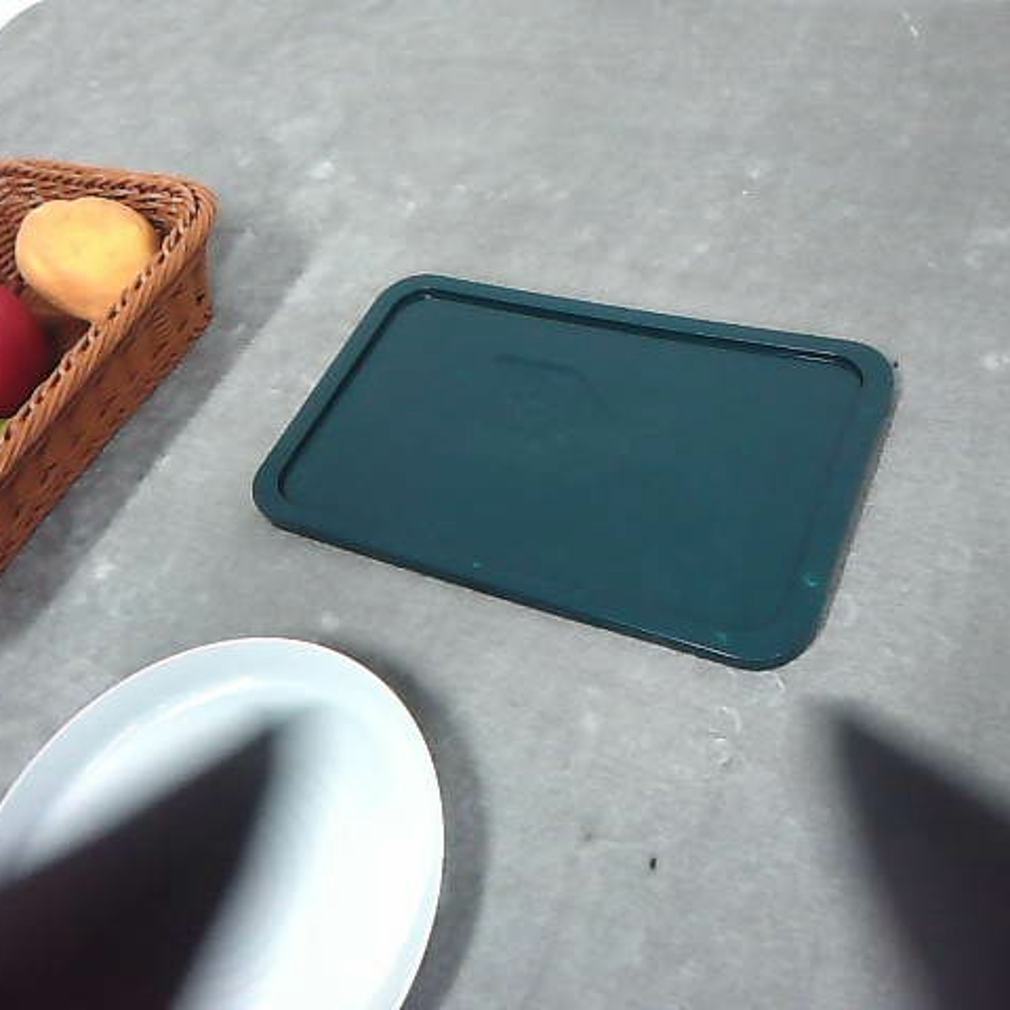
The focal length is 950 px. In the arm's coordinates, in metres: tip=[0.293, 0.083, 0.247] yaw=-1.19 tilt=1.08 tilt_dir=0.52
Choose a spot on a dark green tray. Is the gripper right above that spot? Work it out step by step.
Dark green tray: at (573, 463)
Spot straight below the gripper: below the picture
Error right in the picture: about -0.044 m
Error up in the picture: about 0.227 m
Picture right, in the arm's axes = (cos(yaw), sin(yaw)) = (cos(-1.19), sin(-1.19)) = (0.372, -0.928)
Picture up, in the arm's axes = (-sin(yaw), cos(yaw)) = (0.928, 0.372)
Move = error right * picture right + error up * picture up = -0.044 * (0.372, -0.928) + 0.227 * (0.928, 0.372) = (0.194, 0.125) m
New position = tip + move = (0.293, 0.083) + (0.194, 0.125) = (0.487, 0.208) m
Length of the move = sqrt(0.194^2 + 0.125^2) = 0.231 m
Lined up (within 0.02 m)? 0.231 >= 0.02, so no
